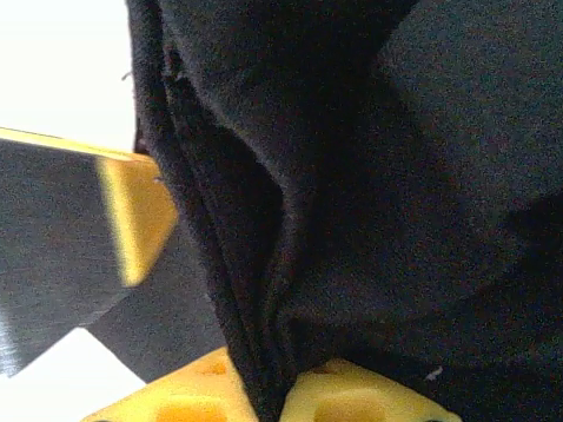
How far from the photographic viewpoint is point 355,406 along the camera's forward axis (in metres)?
0.072

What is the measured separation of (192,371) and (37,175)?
0.187 feet

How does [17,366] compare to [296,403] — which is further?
[17,366]

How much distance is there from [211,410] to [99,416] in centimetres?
1.6

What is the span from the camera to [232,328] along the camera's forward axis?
0.237 feet

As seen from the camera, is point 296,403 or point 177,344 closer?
point 296,403

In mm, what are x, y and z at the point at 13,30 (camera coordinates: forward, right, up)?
(198, -120, 81)

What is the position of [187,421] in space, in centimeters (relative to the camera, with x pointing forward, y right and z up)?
(7.2, -1.5, -3.3)

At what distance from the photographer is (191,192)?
0.224 ft

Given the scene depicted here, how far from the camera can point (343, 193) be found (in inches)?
3.63

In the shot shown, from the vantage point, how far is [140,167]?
0.391ft

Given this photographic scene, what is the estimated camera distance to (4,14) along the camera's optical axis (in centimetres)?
19.9

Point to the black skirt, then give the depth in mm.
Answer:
[411, 144], 91 mm

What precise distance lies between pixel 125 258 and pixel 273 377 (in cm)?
5.9

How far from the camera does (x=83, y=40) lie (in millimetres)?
176

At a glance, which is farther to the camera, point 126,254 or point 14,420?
point 14,420

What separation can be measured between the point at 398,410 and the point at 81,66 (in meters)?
0.172

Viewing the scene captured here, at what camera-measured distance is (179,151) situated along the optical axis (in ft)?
0.223
